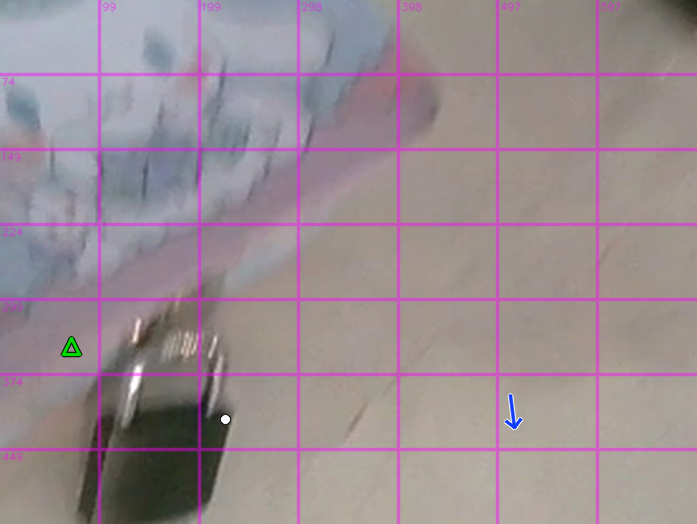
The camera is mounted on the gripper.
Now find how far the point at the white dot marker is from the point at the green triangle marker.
~69 millimetres
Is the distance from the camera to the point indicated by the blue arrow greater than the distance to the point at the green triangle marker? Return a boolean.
True
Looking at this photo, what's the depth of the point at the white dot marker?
240 millimetres.
